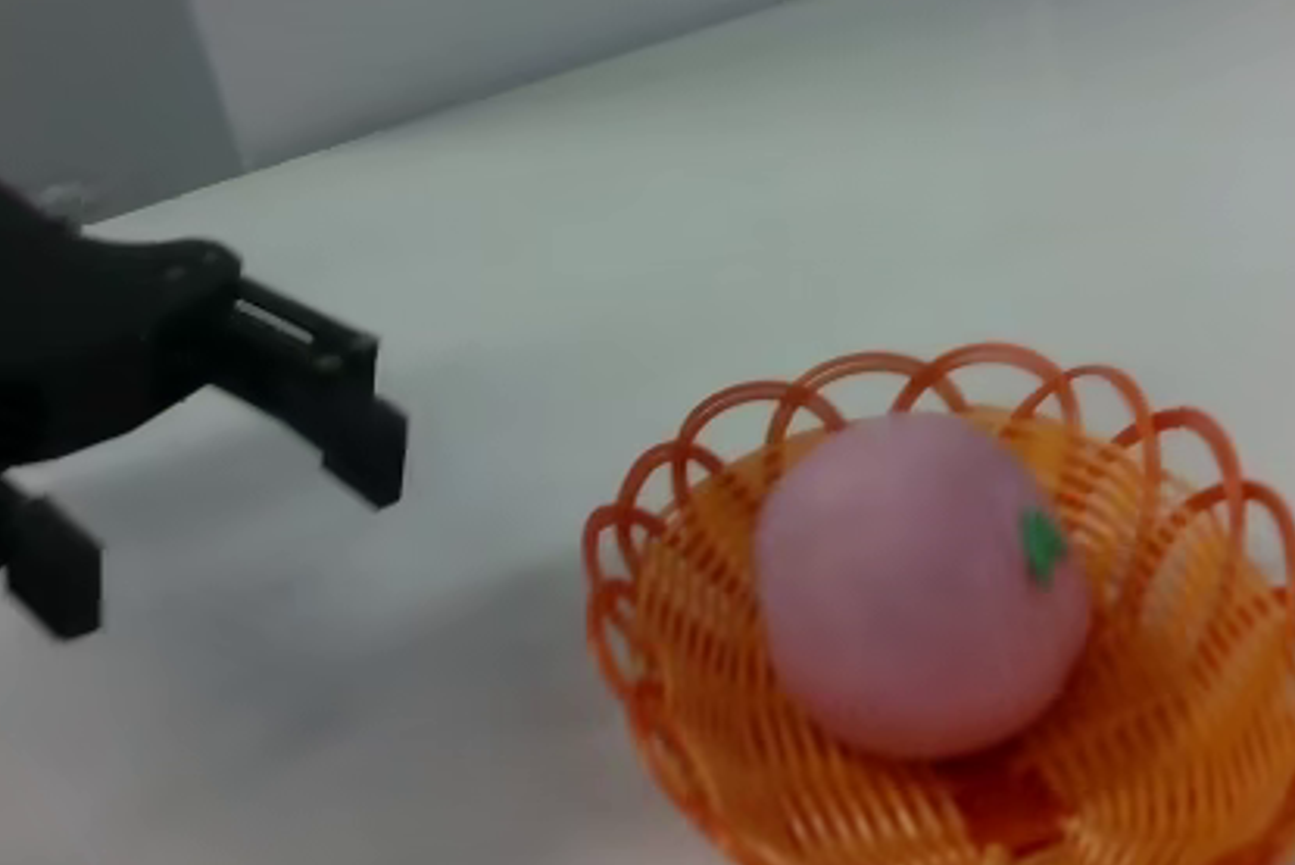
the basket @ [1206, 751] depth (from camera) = 0.33 m
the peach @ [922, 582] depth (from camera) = 0.33 m
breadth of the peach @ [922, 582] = 0.06 m
